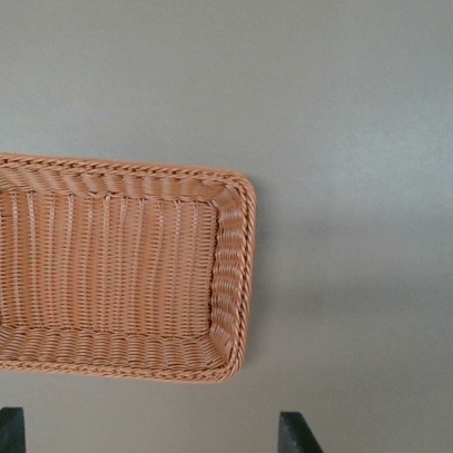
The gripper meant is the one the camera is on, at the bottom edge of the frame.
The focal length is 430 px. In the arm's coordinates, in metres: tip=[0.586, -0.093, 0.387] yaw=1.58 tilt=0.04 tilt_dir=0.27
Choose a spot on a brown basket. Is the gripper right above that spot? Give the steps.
Brown basket: pixel (235, 278)
Spot straight below the gripper: (168, 283)
Offset right in the picture ~ 0.078 m
Offset up in the picture ~ 0.011 m
Picture right, in the arm's axes = (cos(yaw), sin(yaw)) = (cos(1.58), sin(1.58)) = (-0.009, 1.000)
Picture up, in the arm's axes = (-sin(yaw), cos(yaw)) = (-1.000, -0.009)
Move = offset right * picture right + offset up * picture up = 0.078 * (-0.009, 1.000) + 0.011 * (-1.000, -0.009) = (-0.012, 0.078) m
Goal = tip + move = (0.586, -0.093) + (-0.012, 0.078) = (0.574, -0.015) m
Distance to move = sqrt((-0.012)**2 + 0.078**2) = 0.079 m
Lined up (within 0.02 m)? 0.079 >= 0.02, so no
